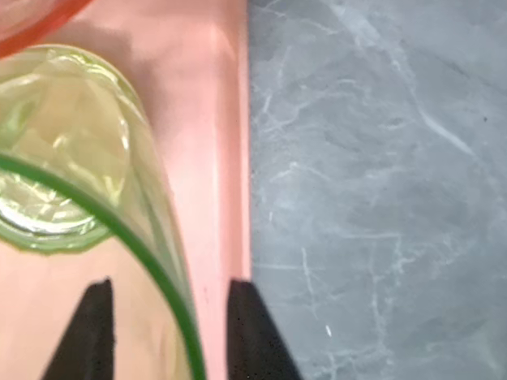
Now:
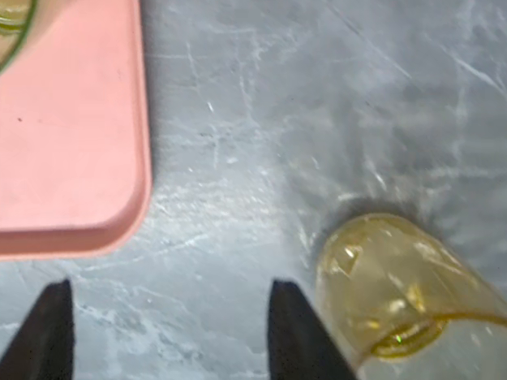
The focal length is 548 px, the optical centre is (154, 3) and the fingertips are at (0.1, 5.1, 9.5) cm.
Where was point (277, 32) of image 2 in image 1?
[429, 238]
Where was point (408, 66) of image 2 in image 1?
out of view
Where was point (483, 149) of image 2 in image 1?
out of view
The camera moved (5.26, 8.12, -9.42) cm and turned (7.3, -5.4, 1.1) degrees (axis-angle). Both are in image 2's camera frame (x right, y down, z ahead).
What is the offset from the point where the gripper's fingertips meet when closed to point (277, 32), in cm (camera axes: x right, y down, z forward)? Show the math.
Match in image 1: (429, 238)
Lens distortion: small
Without the rotation = (429, 238) rotated by (-7.3, 5.4, -1.1) degrees = (525, 336)
Parallax in y = 336 - 32 = 304 px
Pixels from centre = 336 - 3 = 333 px
Depth = (focal length * move down - pixels from centre * move ahead) / parallax = (548 * 8.12 - 333 * (-9.42)) / 304 = (4449.76 - (-3136.86)) / 304 = 7586.62 / 304 = 25.0 cm
Right of the camera = (x - centre x) * depth / focal length = (277 - 154) * 25.0 / 548 = 5.6 cm
Down from the camera = (y - centre y) * depth / focal length = (32 - 3) * 25.0 / 548 = 1.3 cm
From the fingertips = (right, down, depth) - fingertips = (5.6, 1.3, 25.0) - (0.1, 5.1, 9.5) = (5.5, -3.8, 15.5) cm
Would the fingertips close on that exact spot? no
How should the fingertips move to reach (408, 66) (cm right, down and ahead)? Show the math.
Match in image 1: out of view, so can't triangulate
Estimated depth: about 25.2 cm
Right of the camera: about 11.7 cm
Down from the camera: about 2.7 cm
From the fingertips = (right, down, depth) - fingertips = (11.7, 2.7, 25.2) - (0.1, 5.1, 9.5) = (11.6, -2.4, 15.7) cm
Would the fingertips close on that exact spot? no
